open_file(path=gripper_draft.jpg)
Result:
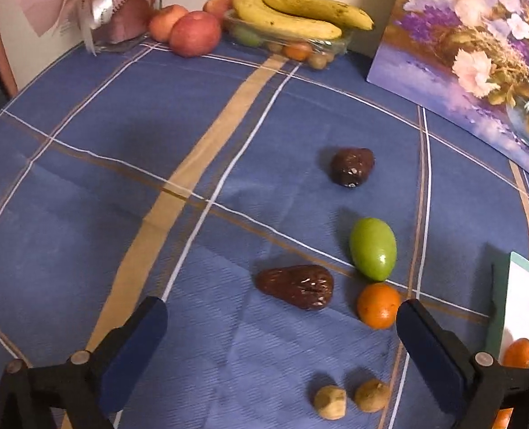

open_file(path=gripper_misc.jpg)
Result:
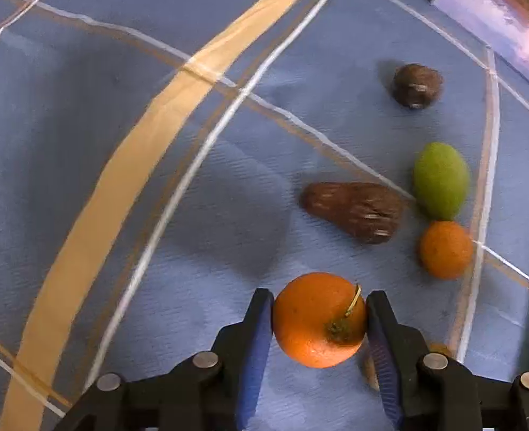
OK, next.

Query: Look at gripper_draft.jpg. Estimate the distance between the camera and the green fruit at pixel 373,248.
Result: 0.193 meters
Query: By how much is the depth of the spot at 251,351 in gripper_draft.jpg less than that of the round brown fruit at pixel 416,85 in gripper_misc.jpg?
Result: 0.027 meters
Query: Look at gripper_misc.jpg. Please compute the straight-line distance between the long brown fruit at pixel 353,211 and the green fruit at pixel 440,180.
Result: 0.064 meters
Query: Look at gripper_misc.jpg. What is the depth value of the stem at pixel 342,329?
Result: 0.101 meters
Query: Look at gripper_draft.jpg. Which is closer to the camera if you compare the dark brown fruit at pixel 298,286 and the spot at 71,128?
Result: the dark brown fruit at pixel 298,286
